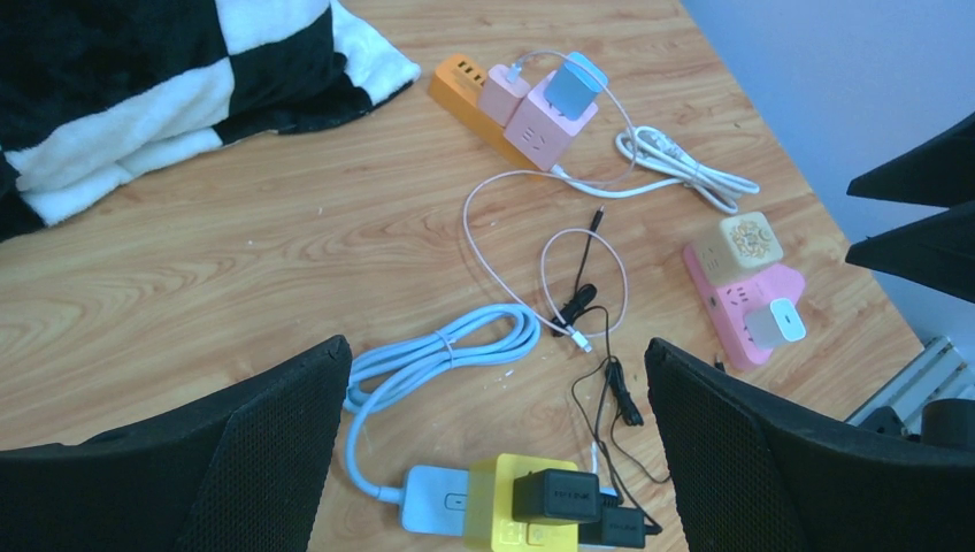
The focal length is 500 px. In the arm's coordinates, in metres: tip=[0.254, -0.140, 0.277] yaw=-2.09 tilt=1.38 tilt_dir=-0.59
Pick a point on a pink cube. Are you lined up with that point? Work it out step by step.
Pink cube: at (540, 132)
Where the gripper would land, going straight down: (377, 461)
Gap right in the picture ≈ 0.106 m
Gap up in the picture ≈ 0.297 m
Picture right, in the arm's axes = (cos(yaw), sin(yaw)) = (cos(-2.09), sin(-2.09)) = (-0.496, -0.868)
Picture up, in the arm's axes = (-sin(yaw), cos(yaw)) = (0.868, -0.496)
Move = gap right × picture right + gap up × picture up = 0.106 × (-0.496, -0.868) + 0.297 × (0.868, -0.496) = (0.205, -0.239) m
Goal = tip + move = (0.254, -0.140) + (0.205, -0.239) = (0.459, -0.379) m
Distance to move = √(0.205² + (-0.239)²) = 0.315 m
Lined up (within 0.02 m)? 0.315 ≥ 0.02, so no
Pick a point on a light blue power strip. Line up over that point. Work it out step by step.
Light blue power strip: at (443, 495)
Where the gripper would land, going straight down: (377, 461)
Gap right in the picture ≈ 0.046 m
Gap up in the picture ≈ -0.023 m
Picture right, in the arm's axes = (cos(yaw), sin(yaw)) = (cos(-2.09), sin(-2.09)) = (-0.496, -0.868)
Picture up, in the arm's axes = (-sin(yaw), cos(yaw)) = (0.868, -0.496)
Move = gap right × picture right + gap up × picture up = 0.046 × (-0.496, -0.868) + (-0.023) × (0.868, -0.496) = (-0.043, -0.029) m
Goal = tip + move = (0.254, -0.140) + (-0.043, -0.029) = (0.211, -0.169) m
Distance to move = √((-0.043)² + (-0.029)²) = 0.052 m
Lined up already (within 0.02 m)? 0.052 ≥ 0.02, so no
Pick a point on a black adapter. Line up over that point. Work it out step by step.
Black adapter: at (558, 495)
Where the gripper would land, going straight down: (377, 461)
Gap right in the picture ≈ 0.084 m
Gap up in the picture ≈ -0.029 m
Picture right, in the arm's axes = (cos(yaw), sin(yaw)) = (cos(-2.09), sin(-2.09)) = (-0.496, -0.868)
Picture up, in the arm's axes = (-sin(yaw), cos(yaw)) = (0.868, -0.496)
Move = gap right × picture right + gap up × picture up = 0.084 × (-0.496, -0.868) + (-0.029) × (0.868, -0.496) = (-0.067, -0.059) m
Goal = tip + move = (0.254, -0.140) + (-0.067, -0.059) = (0.187, -0.199) m
Distance to move = √((-0.067)² + (-0.059)²) = 0.089 m
Lined up already (within 0.02 m)? 0.089 ≥ 0.02, so no
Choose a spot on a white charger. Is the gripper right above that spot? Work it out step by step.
White charger: at (778, 322)
Where the gripper would land, going straight down: (377, 461)
Gap right in the picture ≈ 0.356 m
Gap up in the picture ≈ 0.141 m
Picture right, in the arm's axes = (cos(yaw), sin(yaw)) = (cos(-2.09), sin(-2.09)) = (-0.496, -0.868)
Picture up, in the arm's axes = (-sin(yaw), cos(yaw)) = (0.868, -0.496)
Move = gap right × picture right + gap up × picture up = 0.356 × (-0.496, -0.868) + 0.141 × (0.868, -0.496) = (-0.054, -0.379) m
Goal = tip + move = (0.254, -0.140) + (-0.054, -0.379) = (0.200, -0.519) m
Distance to move = √((-0.054)² + (-0.379)²) = 0.383 m
Lined up (within 0.02 m)? 0.383 ≥ 0.02, so no
